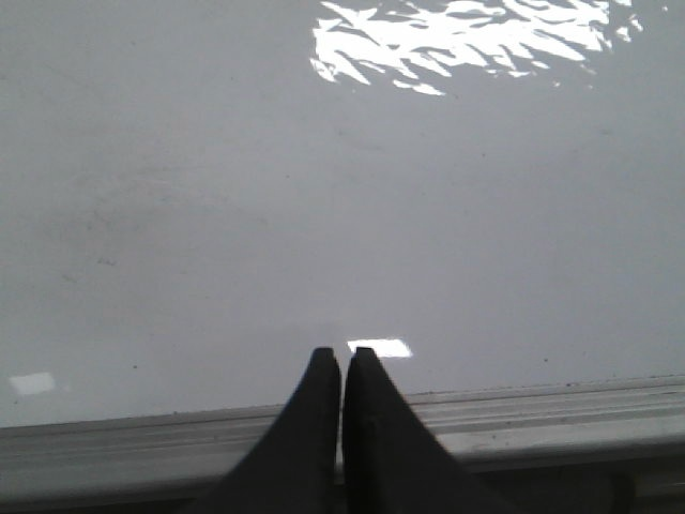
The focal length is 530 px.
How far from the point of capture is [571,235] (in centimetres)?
19.7

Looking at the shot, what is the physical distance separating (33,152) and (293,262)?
100 millimetres

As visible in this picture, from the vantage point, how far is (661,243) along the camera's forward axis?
19.7 centimetres

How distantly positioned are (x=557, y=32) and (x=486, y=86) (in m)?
0.037

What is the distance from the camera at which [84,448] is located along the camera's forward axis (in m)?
0.155

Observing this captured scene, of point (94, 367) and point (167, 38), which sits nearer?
point (94, 367)

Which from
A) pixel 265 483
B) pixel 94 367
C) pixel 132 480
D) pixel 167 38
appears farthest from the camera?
pixel 167 38

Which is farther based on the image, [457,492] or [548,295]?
[548,295]

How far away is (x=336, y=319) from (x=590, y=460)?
9.8cm

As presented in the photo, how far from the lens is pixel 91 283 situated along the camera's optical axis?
0.182 meters

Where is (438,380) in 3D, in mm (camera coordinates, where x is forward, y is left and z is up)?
(181, -33, -49)

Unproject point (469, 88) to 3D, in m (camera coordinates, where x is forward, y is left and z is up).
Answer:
(0.203, -0.048, 0.057)

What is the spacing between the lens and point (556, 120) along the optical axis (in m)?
0.202

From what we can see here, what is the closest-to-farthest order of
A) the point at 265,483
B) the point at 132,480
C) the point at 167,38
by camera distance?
the point at 265,483, the point at 132,480, the point at 167,38

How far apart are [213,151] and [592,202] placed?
14.2 cm

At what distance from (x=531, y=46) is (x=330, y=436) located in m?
0.181

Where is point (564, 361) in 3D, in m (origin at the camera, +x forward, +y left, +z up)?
(0.187, -0.078, -0.044)

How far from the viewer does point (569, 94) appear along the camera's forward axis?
20.4 centimetres

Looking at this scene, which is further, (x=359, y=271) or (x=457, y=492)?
(x=359, y=271)

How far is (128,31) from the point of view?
0.200 meters

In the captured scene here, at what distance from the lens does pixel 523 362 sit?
0.609ft

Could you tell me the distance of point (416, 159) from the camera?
7.82 inches
